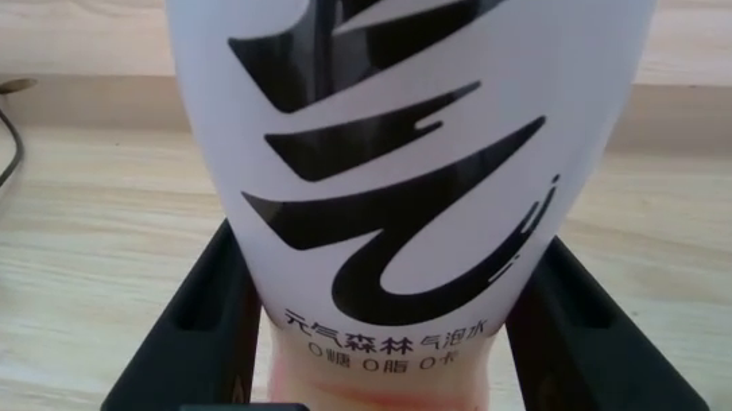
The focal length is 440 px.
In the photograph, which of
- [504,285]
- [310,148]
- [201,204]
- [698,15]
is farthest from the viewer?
[698,15]

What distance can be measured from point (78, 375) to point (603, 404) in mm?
239

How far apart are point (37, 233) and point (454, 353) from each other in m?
0.329

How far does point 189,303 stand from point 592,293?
0.255 ft

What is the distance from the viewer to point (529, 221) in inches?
2.83

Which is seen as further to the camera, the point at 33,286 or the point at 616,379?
the point at 33,286

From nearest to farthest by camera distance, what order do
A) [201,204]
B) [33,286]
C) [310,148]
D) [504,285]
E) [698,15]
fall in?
[310,148] < [504,285] < [33,286] < [201,204] < [698,15]

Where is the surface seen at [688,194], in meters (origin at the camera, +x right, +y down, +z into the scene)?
(0.228, -0.008, 0.322)

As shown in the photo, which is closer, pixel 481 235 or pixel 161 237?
pixel 481 235

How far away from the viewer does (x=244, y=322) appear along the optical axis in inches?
3.37

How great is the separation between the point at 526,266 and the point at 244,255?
5.4 centimetres

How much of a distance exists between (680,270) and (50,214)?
1.395ft

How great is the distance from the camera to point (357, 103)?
5.5cm

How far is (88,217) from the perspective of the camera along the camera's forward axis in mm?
313

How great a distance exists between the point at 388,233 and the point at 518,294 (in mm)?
38

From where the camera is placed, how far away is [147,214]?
0.315 m

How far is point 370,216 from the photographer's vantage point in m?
0.065

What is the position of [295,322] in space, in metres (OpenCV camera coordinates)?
(-0.014, 0.023, 0.085)

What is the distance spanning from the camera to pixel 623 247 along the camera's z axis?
0.927ft

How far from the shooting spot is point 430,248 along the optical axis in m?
0.069

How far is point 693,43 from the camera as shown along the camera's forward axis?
1.404 ft

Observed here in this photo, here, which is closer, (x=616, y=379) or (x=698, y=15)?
(x=616, y=379)

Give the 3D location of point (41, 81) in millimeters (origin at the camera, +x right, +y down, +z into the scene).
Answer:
(-403, -154, 528)
